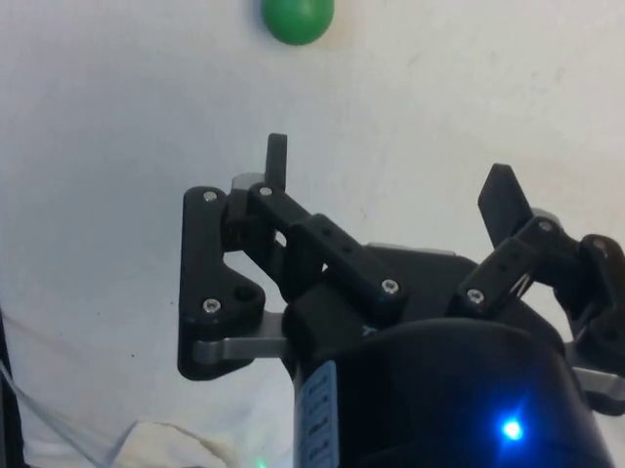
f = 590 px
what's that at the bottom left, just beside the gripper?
It looks like a piece of whitish crumpled material, maybe cloth.

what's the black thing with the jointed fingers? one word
Gripper

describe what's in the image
A black two-fingered robot gripper with a blue light is open over a pale surface, with a rounded green object at the top edge and some whitish material at the bottom left.

whether the point at column 424, row 187 is farther from the viewer than the point at column 173, row 26
Yes.

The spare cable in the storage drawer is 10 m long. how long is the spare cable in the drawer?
10 m

Which lies at a shorter distance from the camera: the point at column 33, row 80 or the point at column 298, row 19?
The point at column 298, row 19.

